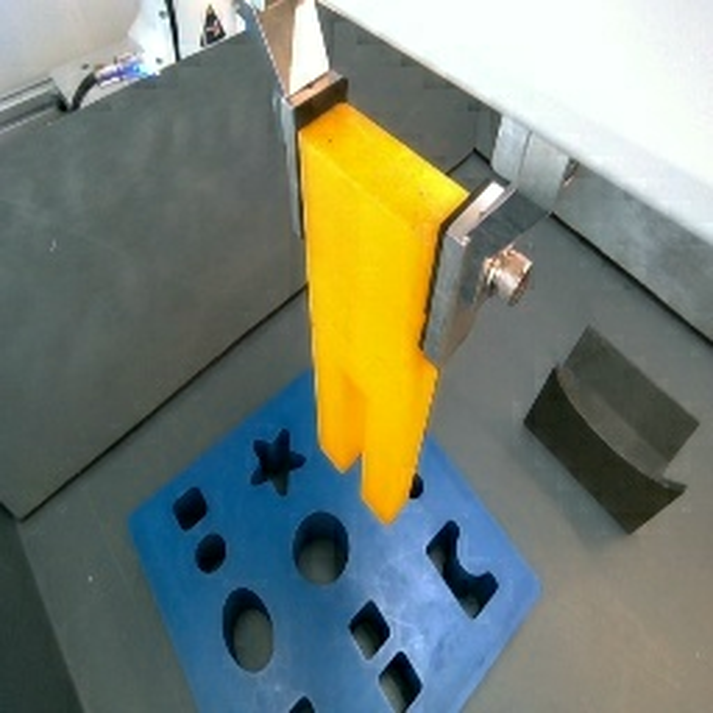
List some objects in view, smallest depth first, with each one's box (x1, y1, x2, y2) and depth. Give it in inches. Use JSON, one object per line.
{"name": "blue shape sorting board", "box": [131, 373, 540, 713], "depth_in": 12.3}
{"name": "black curved block", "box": [526, 329, 699, 532], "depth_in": 17.5}

